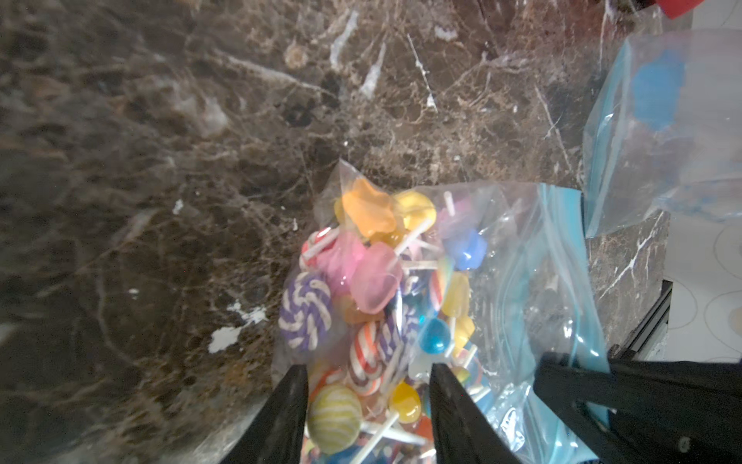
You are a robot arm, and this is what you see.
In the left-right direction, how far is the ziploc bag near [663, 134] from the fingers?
Right by 23.0 cm

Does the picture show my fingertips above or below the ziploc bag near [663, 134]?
Below

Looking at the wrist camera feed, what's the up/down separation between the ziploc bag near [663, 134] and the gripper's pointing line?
Up by 6.1 cm

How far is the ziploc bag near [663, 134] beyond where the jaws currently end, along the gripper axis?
14.9 cm

